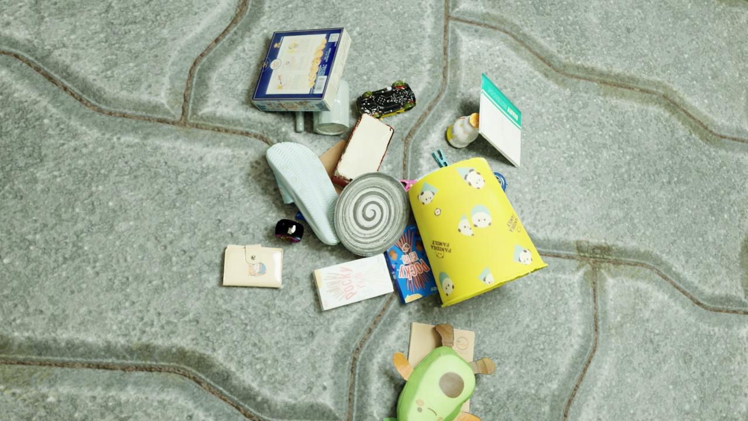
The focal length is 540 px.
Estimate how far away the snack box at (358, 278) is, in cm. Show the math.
Edges: (317, 291), (389, 273)
Actual size parallel to the image plane: about 15.7 cm
Apparent size = sqrt((389 - 317)^2 + (291 - 273)^2) = 74 px
Depth = focal length * actual size / apparent size = 540 * 15.7 / 74 = 114.6 cm
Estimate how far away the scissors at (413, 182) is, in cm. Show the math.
Edges: (399, 181), (443, 168)
Actual size parallel to the image plane: about 10.3 cm
Apparent size = sqrt((443 - 399)^2 + (181 - 168)^2) = 46 px
Depth = focal length * actual size / apparent size = 540 * 10.3 / 46 = 120.9 cm
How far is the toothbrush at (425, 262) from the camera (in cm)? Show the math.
Edges: (419, 233), (427, 295)
Actual size parallel to the image plane: about 13.9 cm
Apparent size = sqrt((427 - 419)^2 + (295 - 233)^2) = 63 px
Depth = focal length * actual size / apparent size = 540 * 13.9 / 63 = 119.1 cm
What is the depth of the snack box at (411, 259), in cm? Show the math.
Edges: (407, 226), (430, 294)
Actual size parallel to the image plane: about 15.7 cm
Apparent size = sqrt((430 - 407)^2 + (294 - 226)^2) = 72 px
Depth = focal length * actual size / apparent size = 540 * 15.7 / 72 = 117.8 cm
